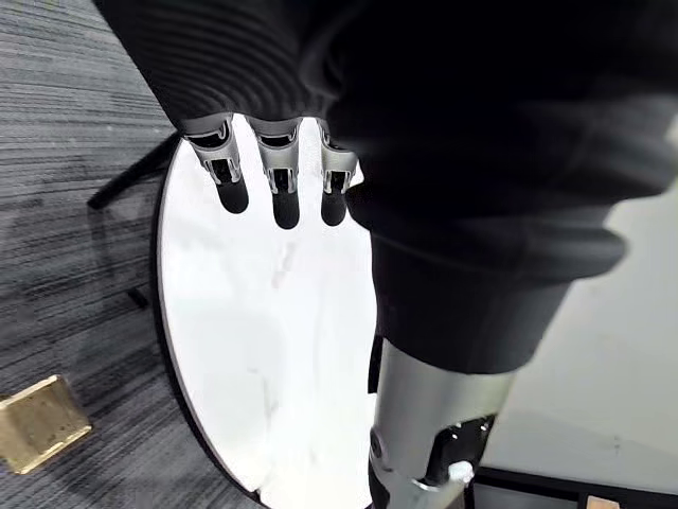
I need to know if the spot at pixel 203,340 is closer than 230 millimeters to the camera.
no
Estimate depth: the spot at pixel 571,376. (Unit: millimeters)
848
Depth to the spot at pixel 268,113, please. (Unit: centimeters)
9.2
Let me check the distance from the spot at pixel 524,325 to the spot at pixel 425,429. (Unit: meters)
0.031
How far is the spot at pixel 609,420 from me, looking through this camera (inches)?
32.8
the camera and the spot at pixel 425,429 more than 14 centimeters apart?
no
